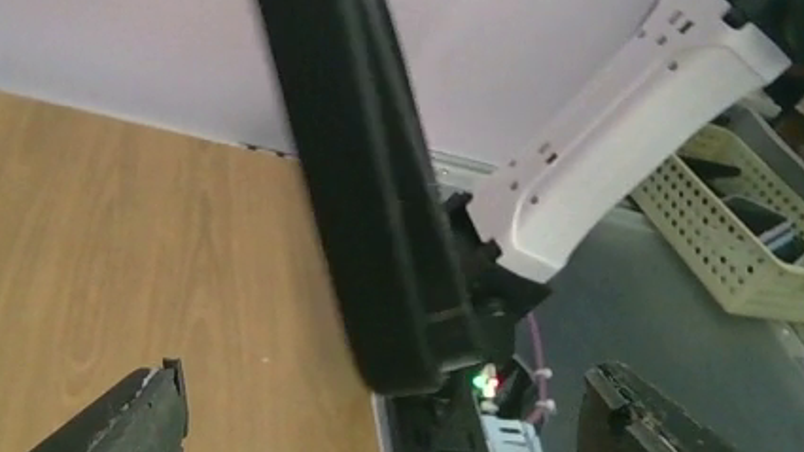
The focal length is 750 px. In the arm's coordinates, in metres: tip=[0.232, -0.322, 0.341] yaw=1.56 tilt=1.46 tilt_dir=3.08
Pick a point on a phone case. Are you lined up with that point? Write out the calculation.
Phone case: at (366, 156)
Spot straight below the gripper: below the image
Offset right in the image ≈ -0.009 m
Offset up in the image ≈ 0.028 m
Image right, in the arm's axes = (cos(yaw), sin(yaw)) = (cos(1.56), sin(1.56)) = (0.011, 1.000)
Image up, in the arm's axes = (-sin(yaw), cos(yaw)) = (-1.000, 0.011)
Move = offset right · image right + offset up · image up = -0.009 · (0.011, 1.000) + 0.028 · (-1.000, 0.011) = (-0.028, -0.009) m
New position = tip + move = (0.232, -0.322) + (-0.028, -0.009) = (0.204, -0.331) m
Distance to move = √((-0.028)² + (-0.009)²) = 0.029 m
Lined up (within 0.02 m)? 0.029 ≥ 0.02, so no
